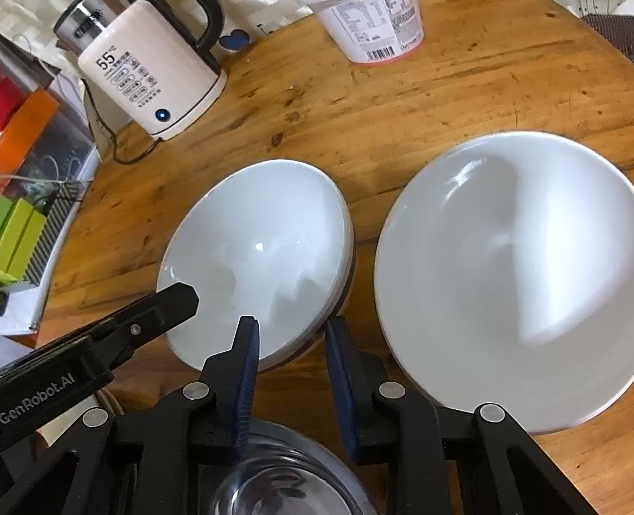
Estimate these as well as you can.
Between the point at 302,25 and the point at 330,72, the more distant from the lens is the point at 302,25.
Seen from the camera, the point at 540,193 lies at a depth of 4.6 inches.
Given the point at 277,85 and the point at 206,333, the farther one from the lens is the point at 277,85.
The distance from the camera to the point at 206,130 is 14.2 inches.
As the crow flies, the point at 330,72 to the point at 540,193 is 10.2 inches.
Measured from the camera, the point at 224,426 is 2.7 inches away.
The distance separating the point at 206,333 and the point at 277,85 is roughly 11.3 inches.
